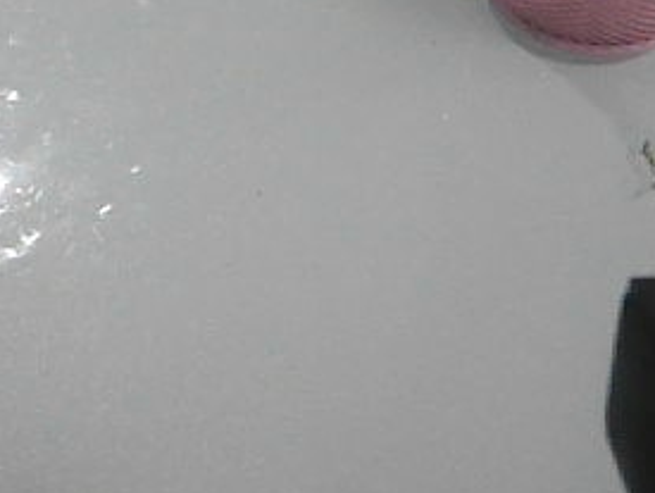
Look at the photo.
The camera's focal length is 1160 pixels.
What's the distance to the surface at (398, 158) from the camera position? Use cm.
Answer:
37.5
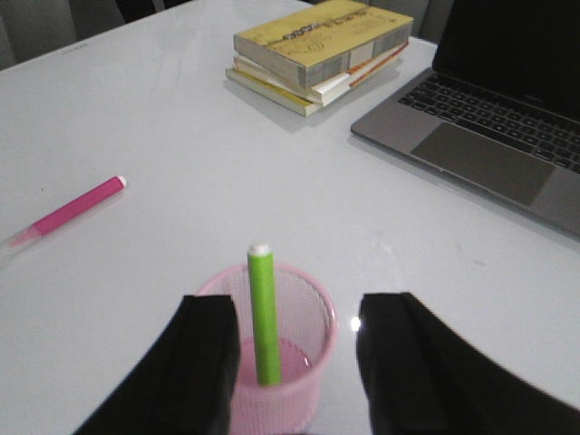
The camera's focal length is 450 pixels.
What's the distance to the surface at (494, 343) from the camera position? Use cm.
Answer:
35.9
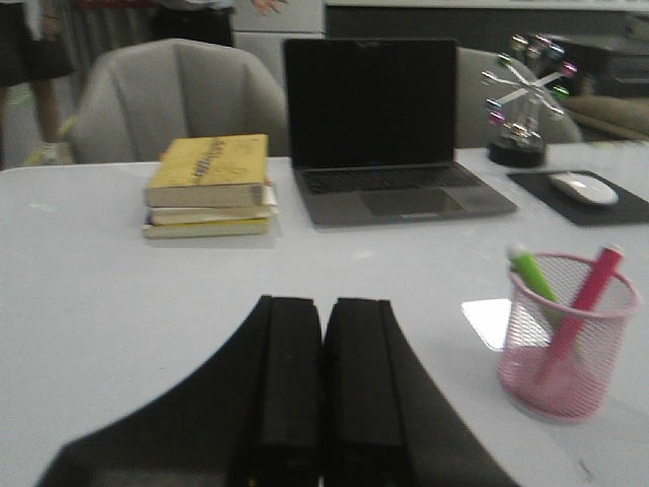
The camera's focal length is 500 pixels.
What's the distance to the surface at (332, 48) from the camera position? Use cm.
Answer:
78.1
